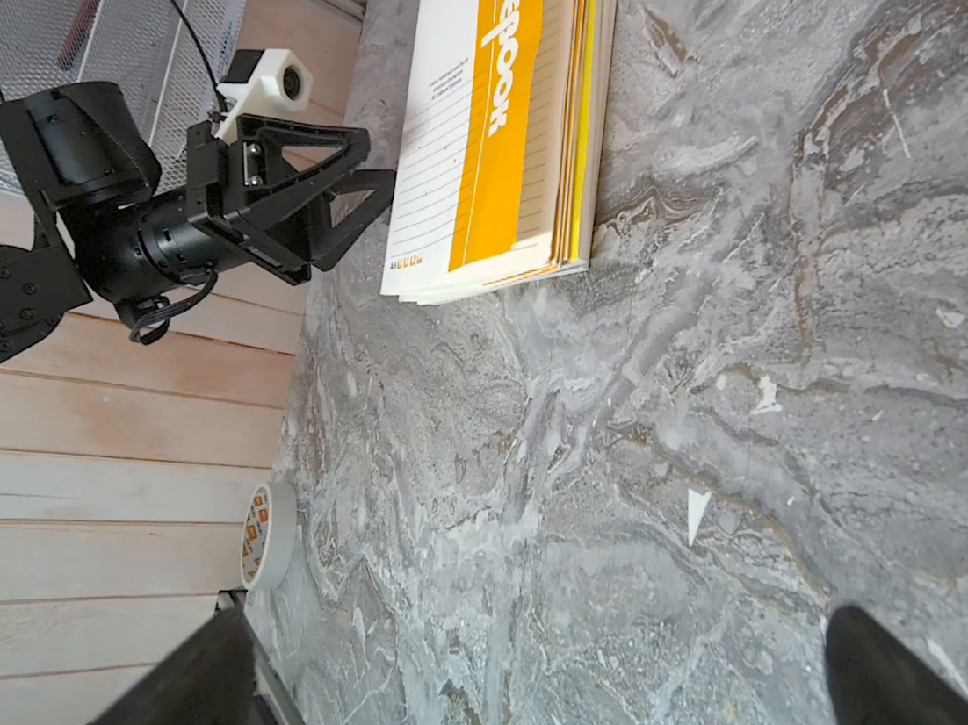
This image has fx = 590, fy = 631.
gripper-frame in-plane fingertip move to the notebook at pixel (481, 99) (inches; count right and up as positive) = [-1.6, 1.4]
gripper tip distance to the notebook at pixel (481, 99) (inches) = 12.2
